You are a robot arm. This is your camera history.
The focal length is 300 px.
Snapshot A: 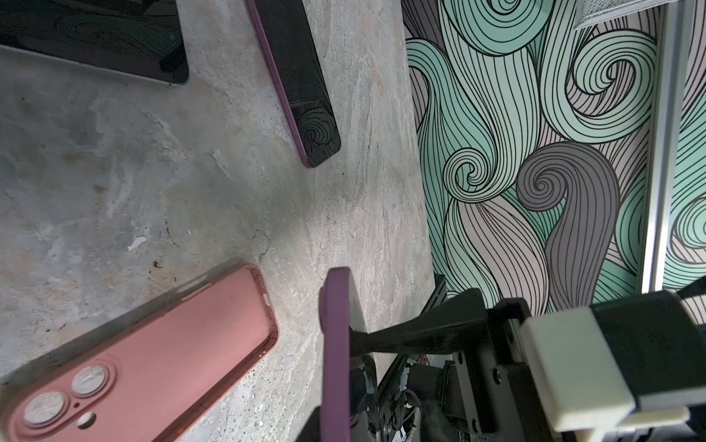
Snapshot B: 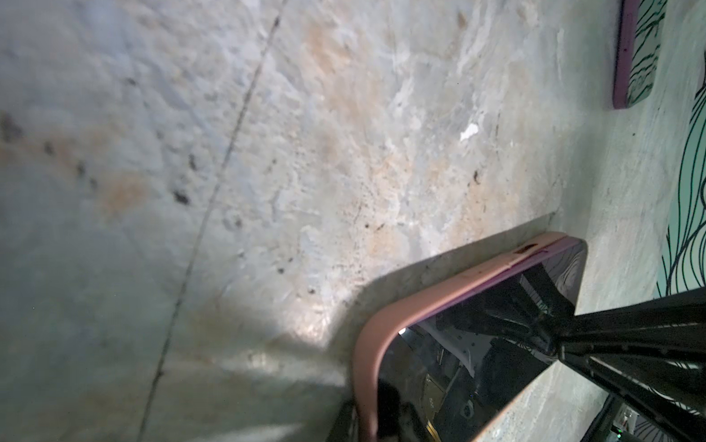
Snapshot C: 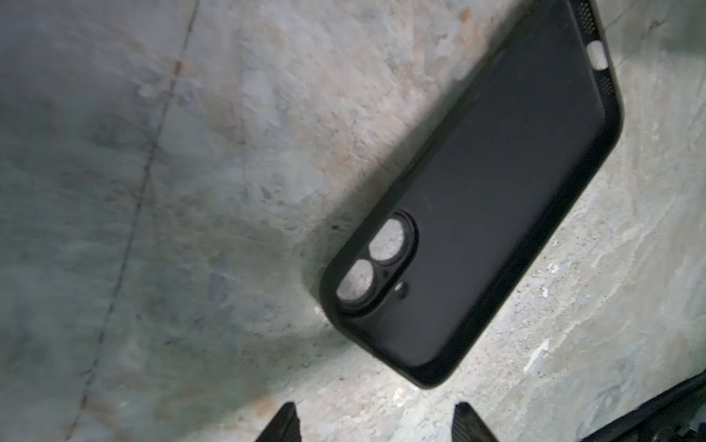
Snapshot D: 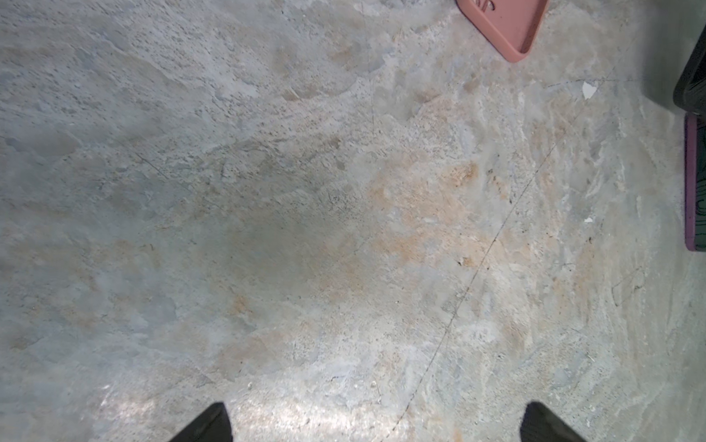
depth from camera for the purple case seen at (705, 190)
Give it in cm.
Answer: 31.5 centimetres.
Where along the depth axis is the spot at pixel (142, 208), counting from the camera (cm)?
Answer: 15.6 centimetres.
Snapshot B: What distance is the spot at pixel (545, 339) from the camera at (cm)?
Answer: 14.6 centimetres.
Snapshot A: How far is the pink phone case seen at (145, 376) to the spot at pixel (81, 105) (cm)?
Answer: 14.8 centimetres.
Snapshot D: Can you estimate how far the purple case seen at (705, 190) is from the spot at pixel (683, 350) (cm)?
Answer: 16.9 centimetres.
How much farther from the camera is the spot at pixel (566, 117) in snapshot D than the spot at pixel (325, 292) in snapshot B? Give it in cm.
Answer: 17.9 centimetres.
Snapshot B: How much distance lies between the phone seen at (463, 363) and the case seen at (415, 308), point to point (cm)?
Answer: 3.4 centimetres.
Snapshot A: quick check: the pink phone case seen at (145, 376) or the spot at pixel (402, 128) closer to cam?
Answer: The pink phone case seen at (145, 376).
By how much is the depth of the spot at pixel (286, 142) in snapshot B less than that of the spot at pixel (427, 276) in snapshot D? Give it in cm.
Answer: 13.1 centimetres.
